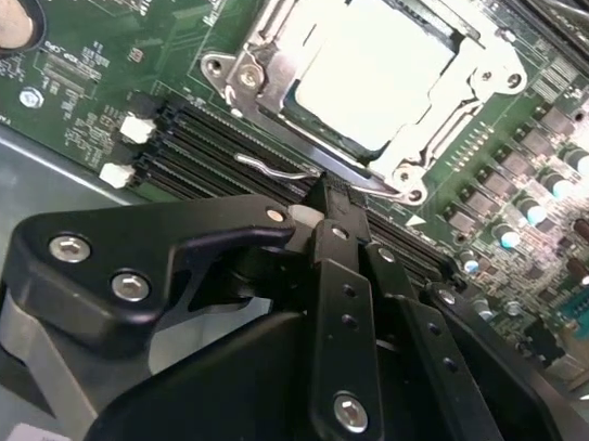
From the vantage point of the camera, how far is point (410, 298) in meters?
0.108

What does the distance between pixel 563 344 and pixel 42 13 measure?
26.2 centimetres

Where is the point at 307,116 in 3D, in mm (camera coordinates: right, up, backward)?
(5, 39, -162)

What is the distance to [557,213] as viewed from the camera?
0.607ft

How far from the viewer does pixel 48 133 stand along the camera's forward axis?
0.557 ft

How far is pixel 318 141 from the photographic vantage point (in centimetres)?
16.4

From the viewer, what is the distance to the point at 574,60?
150 millimetres

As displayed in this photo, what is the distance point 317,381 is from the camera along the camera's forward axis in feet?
0.220

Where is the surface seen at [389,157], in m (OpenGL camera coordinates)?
(0.037, 0.024, -0.166)

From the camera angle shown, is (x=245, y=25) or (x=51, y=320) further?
(x=245, y=25)

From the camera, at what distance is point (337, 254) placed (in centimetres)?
11.4

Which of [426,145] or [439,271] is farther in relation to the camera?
[439,271]

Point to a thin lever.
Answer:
(272,171)

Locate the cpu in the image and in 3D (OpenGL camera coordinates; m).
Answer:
[385,68], at (0.032, 0.053, -0.148)

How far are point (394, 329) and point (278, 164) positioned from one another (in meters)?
0.093

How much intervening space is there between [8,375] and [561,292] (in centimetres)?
22.5

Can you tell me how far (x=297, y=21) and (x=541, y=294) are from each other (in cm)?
17.1

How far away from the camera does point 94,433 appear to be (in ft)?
0.180

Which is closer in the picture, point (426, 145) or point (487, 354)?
point (487, 354)
